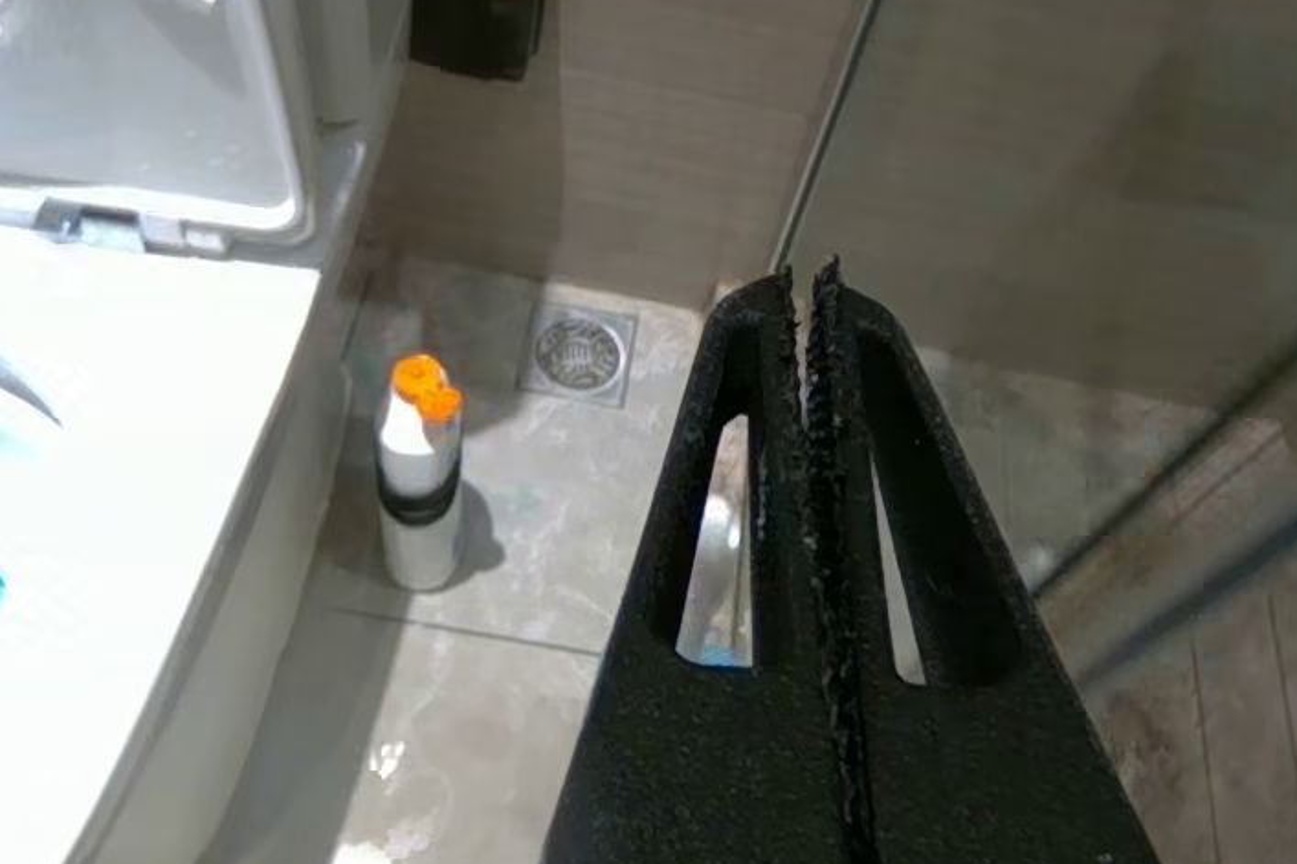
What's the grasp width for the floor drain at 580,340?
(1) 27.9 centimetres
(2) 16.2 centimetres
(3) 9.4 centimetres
(3)
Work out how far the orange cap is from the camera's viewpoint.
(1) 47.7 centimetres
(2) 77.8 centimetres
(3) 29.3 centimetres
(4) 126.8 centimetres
(2)
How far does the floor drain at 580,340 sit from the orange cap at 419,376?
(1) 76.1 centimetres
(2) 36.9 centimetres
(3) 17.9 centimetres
(2)
